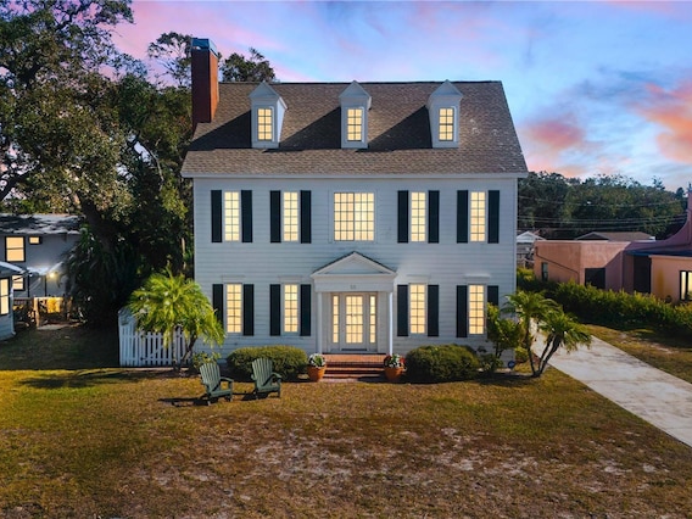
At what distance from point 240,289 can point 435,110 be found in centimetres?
1041

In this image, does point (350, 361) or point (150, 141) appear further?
point (150, 141)

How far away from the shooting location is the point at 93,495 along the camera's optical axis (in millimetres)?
8404

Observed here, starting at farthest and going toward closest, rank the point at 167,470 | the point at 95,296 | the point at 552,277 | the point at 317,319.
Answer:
the point at 552,277 → the point at 95,296 → the point at 317,319 → the point at 167,470

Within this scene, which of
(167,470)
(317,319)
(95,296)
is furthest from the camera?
(95,296)

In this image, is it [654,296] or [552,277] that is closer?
[654,296]

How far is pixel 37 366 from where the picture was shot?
706 inches

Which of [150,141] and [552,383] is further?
[150,141]

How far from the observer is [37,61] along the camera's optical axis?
78.3ft

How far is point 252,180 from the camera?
18.3 metres

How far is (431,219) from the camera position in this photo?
18.1 m

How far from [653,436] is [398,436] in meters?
5.98

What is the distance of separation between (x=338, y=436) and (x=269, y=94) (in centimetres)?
1360

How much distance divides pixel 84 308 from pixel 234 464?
55.4ft

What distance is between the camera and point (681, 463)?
31.9ft

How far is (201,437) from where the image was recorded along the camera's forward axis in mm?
11107

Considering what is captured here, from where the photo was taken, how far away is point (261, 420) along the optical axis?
12316 millimetres

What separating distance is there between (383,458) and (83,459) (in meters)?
6.09

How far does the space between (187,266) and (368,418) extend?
16.6 meters

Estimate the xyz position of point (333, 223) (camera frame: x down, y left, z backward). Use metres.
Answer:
(-1.37, 0.48, -18.31)

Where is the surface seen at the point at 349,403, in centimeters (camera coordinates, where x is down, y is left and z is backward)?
(411, -9, -1370)

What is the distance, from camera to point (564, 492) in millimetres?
8481

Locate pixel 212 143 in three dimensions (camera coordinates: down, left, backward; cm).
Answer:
(-469, 538, -1948)
